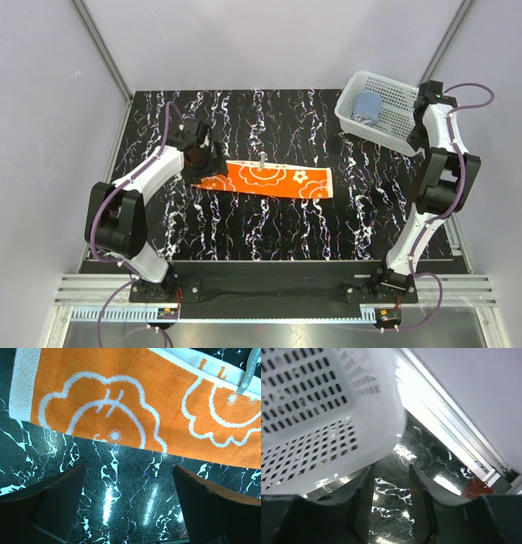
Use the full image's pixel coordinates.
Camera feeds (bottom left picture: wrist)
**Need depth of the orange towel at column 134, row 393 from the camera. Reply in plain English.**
It's 0.178 metres away.

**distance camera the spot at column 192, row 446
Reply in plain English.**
Close to 0.222 metres.

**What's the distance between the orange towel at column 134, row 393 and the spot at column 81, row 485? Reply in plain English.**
About 0.113 metres apart.

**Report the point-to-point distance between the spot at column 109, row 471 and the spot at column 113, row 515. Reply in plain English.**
The distance is about 0.097 metres.

